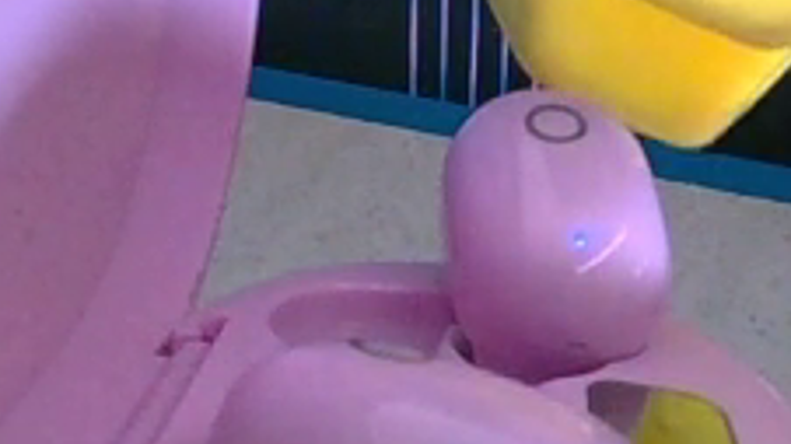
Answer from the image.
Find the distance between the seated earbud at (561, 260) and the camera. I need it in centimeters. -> 9.0 centimeters
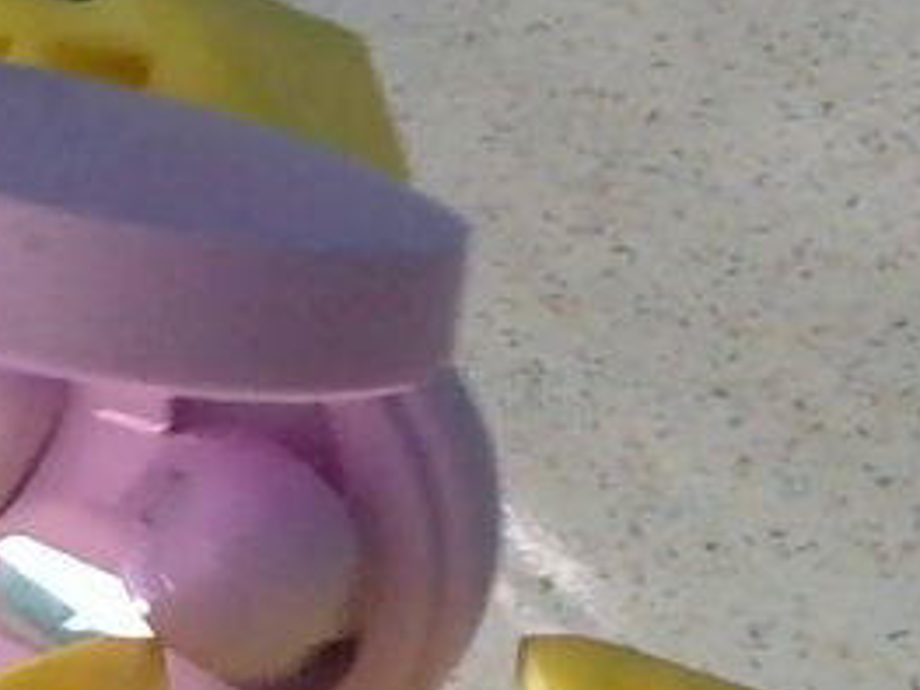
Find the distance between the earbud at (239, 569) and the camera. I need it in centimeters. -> 9.3 centimeters
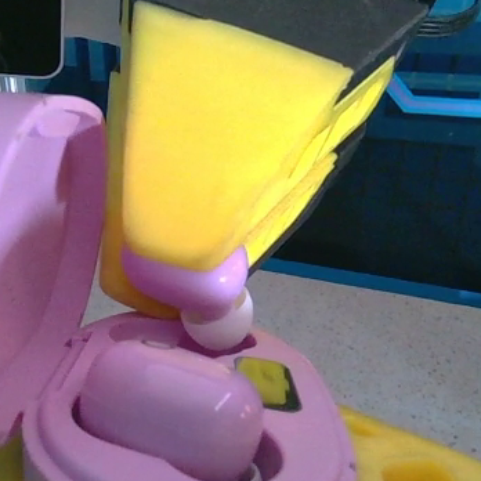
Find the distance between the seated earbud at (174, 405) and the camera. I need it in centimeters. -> 6.1 centimeters
